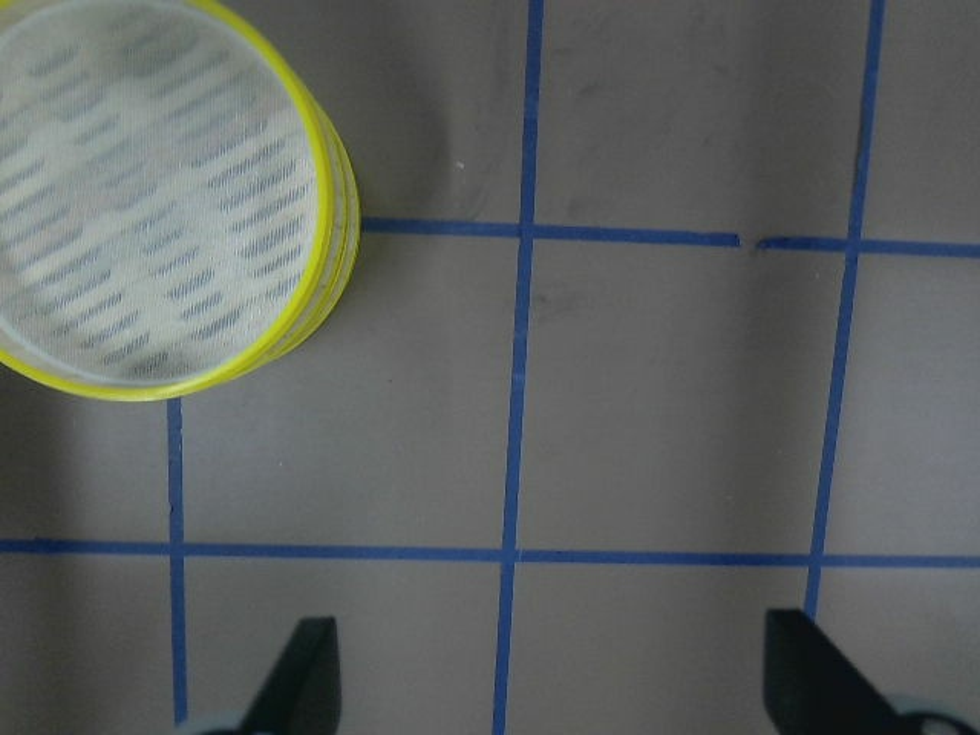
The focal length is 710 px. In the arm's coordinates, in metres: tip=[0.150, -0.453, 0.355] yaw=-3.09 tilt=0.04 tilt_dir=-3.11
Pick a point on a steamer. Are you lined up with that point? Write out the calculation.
Steamer: pixel (331, 184)
Spot straight below the gripper: (491, 402)
Error right in the image: about -0.085 m
Error up in the image: about 0.136 m
Image right, in the arm's axes = (cos(yaw), sin(yaw)) = (cos(-3.09), sin(-3.09)) = (-0.999, -0.052)
Image up, in the arm's axes = (-sin(yaw), cos(yaw)) = (0.052, -0.999)
Move = error right * image right + error up * image up = -0.085 * (-0.999, -0.052) + 0.136 * (0.052, -0.999) = (0.092, -0.131) m
Target = tip + move = (0.150, -0.453) + (0.092, -0.131) = (0.242, -0.584) m
Length of the move = sqrt(0.092^2 + (-0.131)^2) = 0.160 m
Lined up (within 0.02 m)? 0.160 >= 0.02, so no
